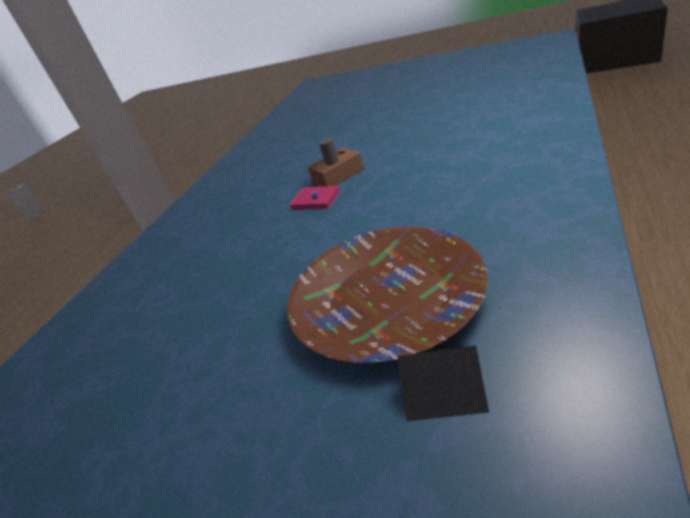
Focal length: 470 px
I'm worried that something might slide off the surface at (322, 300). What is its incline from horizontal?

Around 21°.

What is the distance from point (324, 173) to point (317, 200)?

Around 58 mm.

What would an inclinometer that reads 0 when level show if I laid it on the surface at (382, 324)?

Around 0°.

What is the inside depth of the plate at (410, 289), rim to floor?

Around 19 mm.

